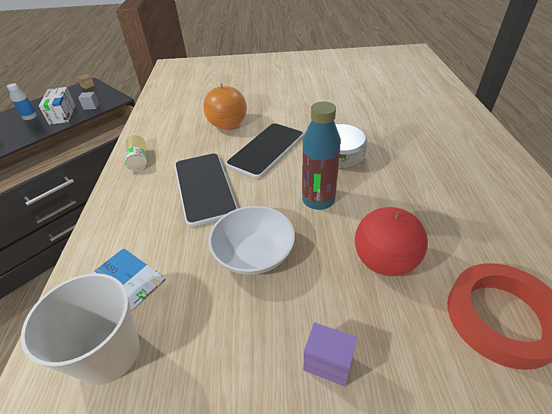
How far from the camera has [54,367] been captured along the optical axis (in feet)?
0.954

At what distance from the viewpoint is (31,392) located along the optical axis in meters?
0.350

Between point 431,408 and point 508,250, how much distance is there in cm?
23.2

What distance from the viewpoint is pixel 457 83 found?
772 millimetres

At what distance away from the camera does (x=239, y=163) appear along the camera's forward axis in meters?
0.587

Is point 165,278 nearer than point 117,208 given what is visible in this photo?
Yes

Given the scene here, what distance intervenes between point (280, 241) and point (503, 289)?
0.264m

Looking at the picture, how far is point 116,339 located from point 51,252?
129.9 cm

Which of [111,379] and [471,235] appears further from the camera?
[471,235]

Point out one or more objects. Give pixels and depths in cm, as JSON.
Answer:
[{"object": "card", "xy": [132, 276], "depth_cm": 44.3}, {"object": "phone", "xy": [264, 150], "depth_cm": 61.1}, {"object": "bottle", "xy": [321, 157], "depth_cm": 45.0}]

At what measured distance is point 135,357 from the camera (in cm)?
36.6

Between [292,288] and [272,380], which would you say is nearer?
[272,380]

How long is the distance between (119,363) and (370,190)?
0.394 m

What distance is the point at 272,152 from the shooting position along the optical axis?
605mm

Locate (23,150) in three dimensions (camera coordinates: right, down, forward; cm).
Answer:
(-90.4, -20.2, 127.9)

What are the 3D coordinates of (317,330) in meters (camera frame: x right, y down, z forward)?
(0.039, 0.116, 0.337)

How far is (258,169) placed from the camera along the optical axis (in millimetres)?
574

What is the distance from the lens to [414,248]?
1.248 feet
